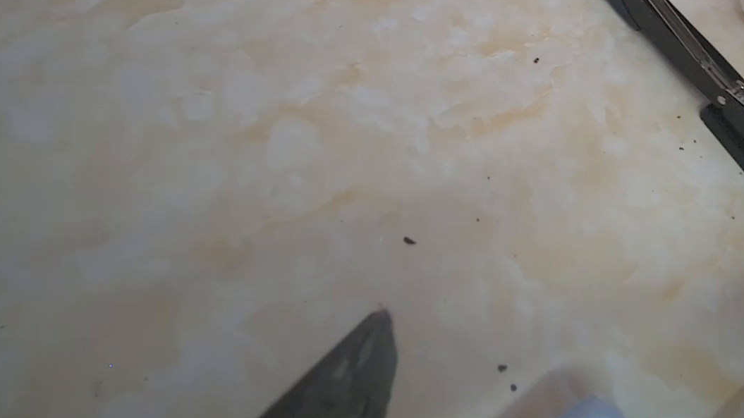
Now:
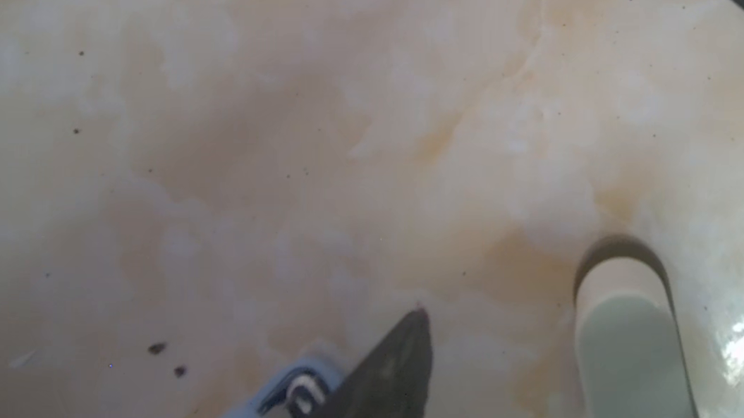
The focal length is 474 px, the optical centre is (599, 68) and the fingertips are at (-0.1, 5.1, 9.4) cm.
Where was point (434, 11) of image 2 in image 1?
[674, 218]
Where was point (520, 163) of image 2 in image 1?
[713, 317]
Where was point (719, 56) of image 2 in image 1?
out of view
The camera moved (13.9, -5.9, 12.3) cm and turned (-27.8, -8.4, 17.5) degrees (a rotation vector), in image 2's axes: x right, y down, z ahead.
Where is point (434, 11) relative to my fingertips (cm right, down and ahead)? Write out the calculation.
Match in image 1: (674, 218)
Lens distortion: small
With the camera's turn undone = (674, 218) rotated by (27.8, 8.4, -17.5) degrees = (753, -55)
Disparity in x = 753 − 434 = 319 px
Pixels from centre = 753 − 599 = 154 px
Depth = (focal length × move right − pixels from centre × move ahead) ÷ disparity = (474 × 13.9 − 154 × 12.3) ÷ 319 = (6588.6 − 1894.2) ÷ 319 = 4694.4 ÷ 319 = 14.7 cm
Right of the camera = (x − centre x) × depth ÷ focal length = (434 − 599) × 14.7 ÷ 474 = -5.1 cm
Down from the camera = (y − centre y) × depth ÷ focal length = (11 − 68) × 14.7 ÷ 474 = -1.8 cm
Offset = (right, down, depth) − fingertips = (-5.1, -1.8, 14.7) − (-0.1, 5.1, 9.4) = (-5.0, -6.9, 5.3) cm
If I closed now, would that point be between the fingertips? no
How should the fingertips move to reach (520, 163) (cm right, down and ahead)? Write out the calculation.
Match in image 1: (713, 317)
Lens distortion: small
With the camera's turn undone = (713, 317) rotated by (27.8, 8.4, -17.5) degrees = (807, 24)
Disparity in x = 807 − 520 = 287 px
Pixels from centre = 807 − 599 = 208 px
Depth = (focal length × move right − pixels from centre × move ahead) ÷ disparity = (474 × 13.9 − 208 × 12.3) ÷ 287 = (6588.6 − 2558.4) ÷ 287 = 4030.2 ÷ 287 = 14.0 cm
Right of the camera ≈ -2.3 cm
Down from the camera ≈ 2.6 cm
Offset = (right, down, depth) − fingertips = (-2.3, 2.6, 14.0) − (-0.1, 5.1, 9.4) = (-2.2, -2.5, 4.6) cm
If I closed now, would that point be between the fingertips? no
